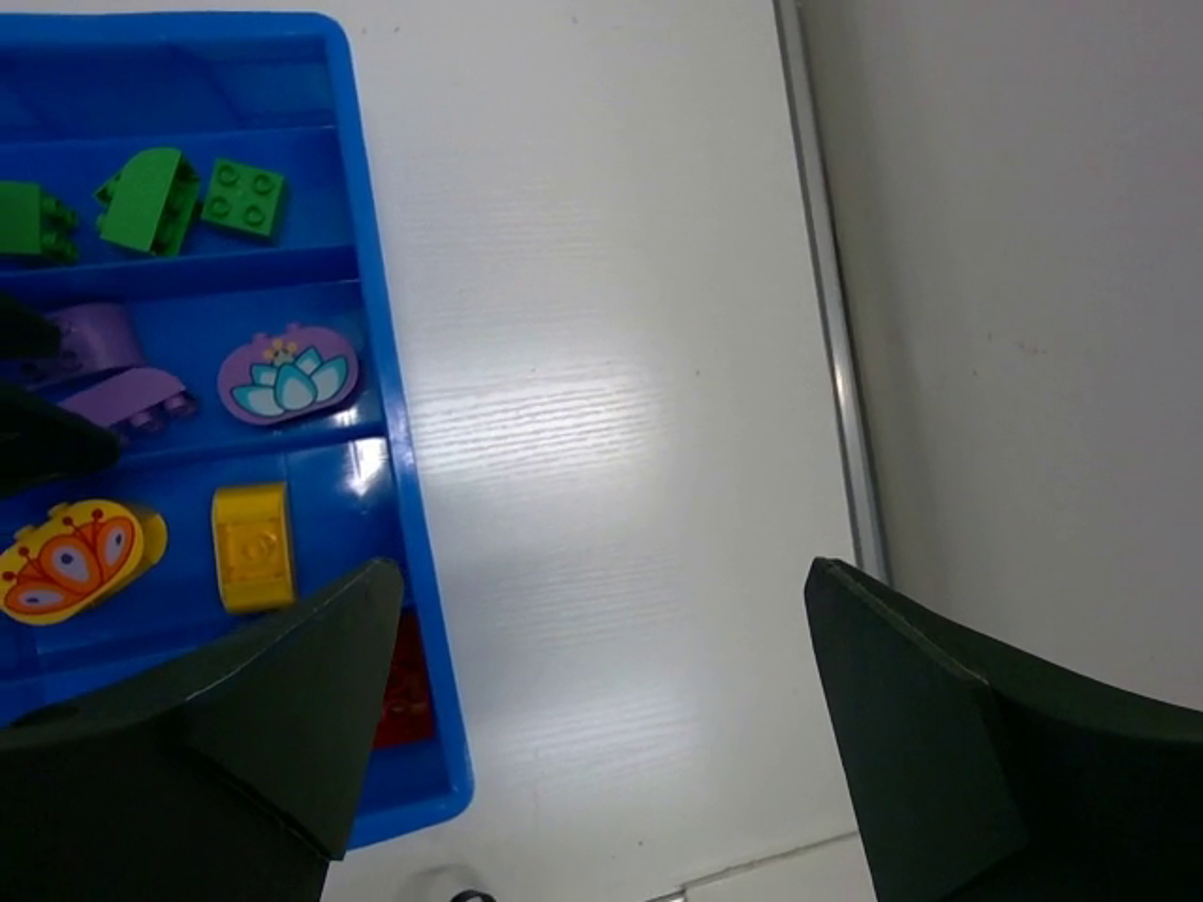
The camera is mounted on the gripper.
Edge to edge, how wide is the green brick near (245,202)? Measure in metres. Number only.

0.033

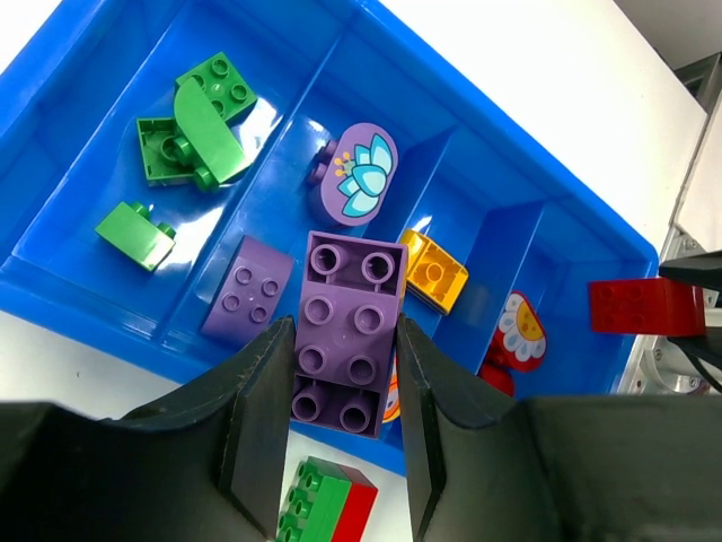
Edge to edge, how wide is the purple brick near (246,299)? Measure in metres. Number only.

0.031

